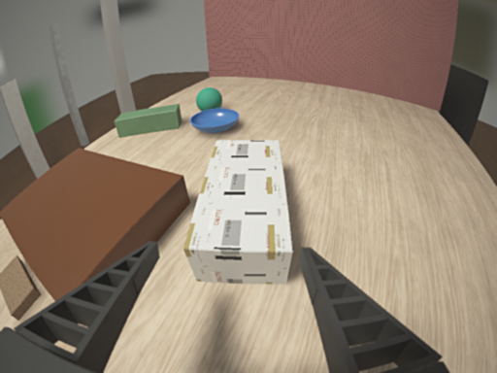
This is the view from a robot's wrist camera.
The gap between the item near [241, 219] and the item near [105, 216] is 2.6 centimeters.
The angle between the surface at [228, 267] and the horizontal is 90°.
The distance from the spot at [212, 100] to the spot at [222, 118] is 4.9 centimeters.
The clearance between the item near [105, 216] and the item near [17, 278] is 1.1 centimeters.
